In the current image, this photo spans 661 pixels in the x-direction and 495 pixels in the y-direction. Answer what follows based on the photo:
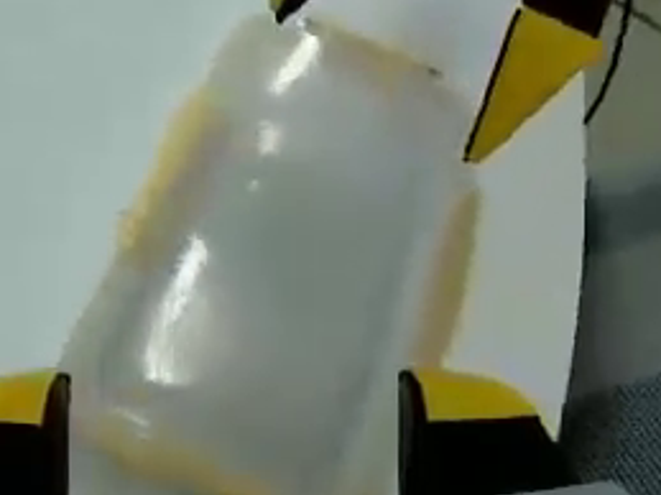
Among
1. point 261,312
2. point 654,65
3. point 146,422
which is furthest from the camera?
point 654,65

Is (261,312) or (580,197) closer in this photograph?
(261,312)

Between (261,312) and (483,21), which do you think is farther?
(483,21)

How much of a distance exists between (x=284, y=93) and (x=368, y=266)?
10.1 cm

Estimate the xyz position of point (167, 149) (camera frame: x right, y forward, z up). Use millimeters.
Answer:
(-78, 246, 46)

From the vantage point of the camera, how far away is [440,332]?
0.848 feet

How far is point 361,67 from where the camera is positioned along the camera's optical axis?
0.29m

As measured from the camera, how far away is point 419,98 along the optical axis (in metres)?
0.30

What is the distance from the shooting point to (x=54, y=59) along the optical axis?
0.794ft

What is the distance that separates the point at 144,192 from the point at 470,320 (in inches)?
6.68

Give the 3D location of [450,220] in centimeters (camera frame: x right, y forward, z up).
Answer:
(6.3, 28.0, 1.2)

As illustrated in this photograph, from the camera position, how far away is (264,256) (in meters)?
0.24

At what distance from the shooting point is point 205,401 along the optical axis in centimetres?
21.8

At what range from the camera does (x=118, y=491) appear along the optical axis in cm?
19.5

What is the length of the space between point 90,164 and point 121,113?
31mm

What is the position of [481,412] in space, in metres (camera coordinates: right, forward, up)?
(0.028, 0.095, -0.031)

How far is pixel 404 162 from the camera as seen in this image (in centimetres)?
28.3

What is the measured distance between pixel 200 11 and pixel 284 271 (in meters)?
0.15

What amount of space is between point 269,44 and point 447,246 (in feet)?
0.48

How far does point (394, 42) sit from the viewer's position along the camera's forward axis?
0.31m

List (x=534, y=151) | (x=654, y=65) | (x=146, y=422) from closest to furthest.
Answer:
(x=146, y=422) < (x=534, y=151) < (x=654, y=65)

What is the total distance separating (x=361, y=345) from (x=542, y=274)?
11.5 centimetres
